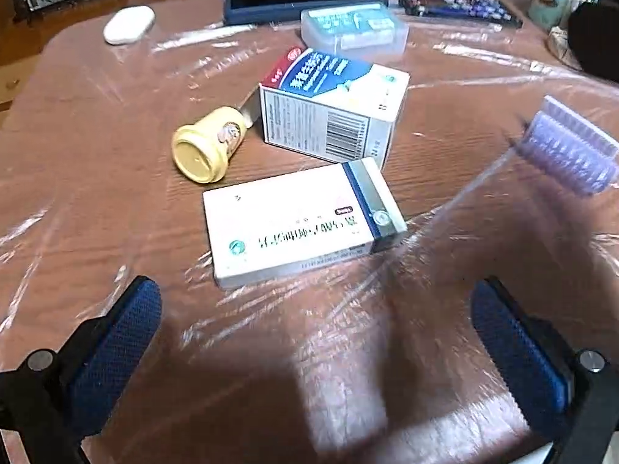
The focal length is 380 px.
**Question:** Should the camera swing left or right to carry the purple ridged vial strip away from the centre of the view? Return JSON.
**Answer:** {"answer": "left"}

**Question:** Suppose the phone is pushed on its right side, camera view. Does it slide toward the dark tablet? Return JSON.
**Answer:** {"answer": "yes"}

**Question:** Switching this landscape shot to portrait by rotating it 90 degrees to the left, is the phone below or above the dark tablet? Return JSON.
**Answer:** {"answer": "above"}

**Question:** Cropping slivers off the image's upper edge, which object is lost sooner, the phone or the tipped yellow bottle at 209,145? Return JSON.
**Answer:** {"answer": "the phone"}

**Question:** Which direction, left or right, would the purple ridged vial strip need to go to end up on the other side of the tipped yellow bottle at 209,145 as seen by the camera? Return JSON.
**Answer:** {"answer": "left"}

